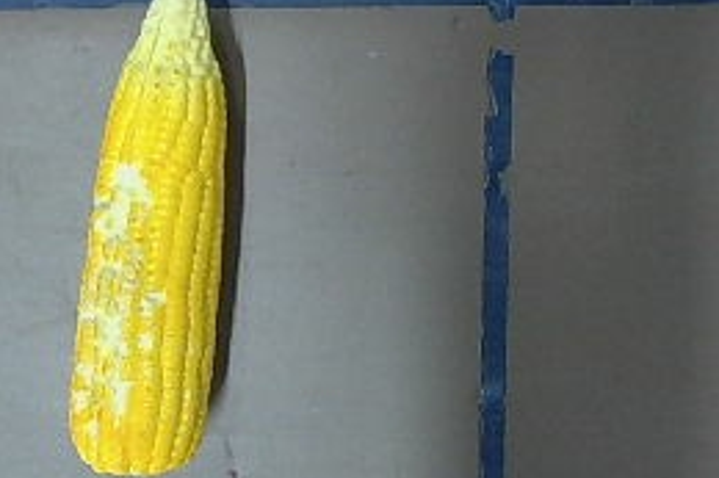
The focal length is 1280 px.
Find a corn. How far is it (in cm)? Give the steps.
Position in the image: (147, 294)
Endpoints: (92, 218), (219, 231)
Apparent size = √((219 - 92)² + (231 - 218)²) = 128 px
True size ≈ 4.6 cm
Distance = focal length · true size / apparent size = 1280 · 4.6 / 128 = 46.0 cm
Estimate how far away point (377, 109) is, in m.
0.482
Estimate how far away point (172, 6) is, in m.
0.460
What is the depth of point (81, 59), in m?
0.481
